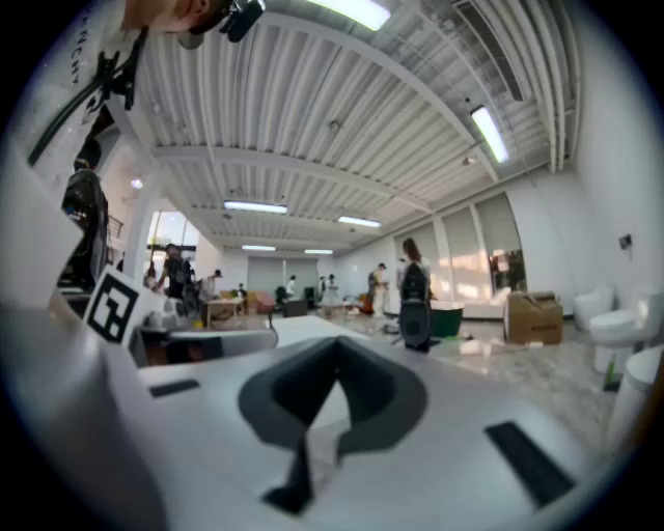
**Question:** How much depth separates the spot at (x=450, y=318) from the spot at (x=248, y=216)?
**Answer:** 1.36 meters

**Question:** I want to know how far the spot at (x=283, y=214) is from the camera.
**Answer:** 3.88 meters

**Question:** Depth of the spot at (x=376, y=204) from the viewer?
**Answer:** 3.65 meters

**Question:** Which one is farther, camera-wise: the spot at (x=387, y=215) or the spot at (x=317, y=167)?
**Answer:** the spot at (x=387, y=215)

**Question:** Distance of the spot at (x=453, y=155) from the lens?
**Answer:** 1.88 meters

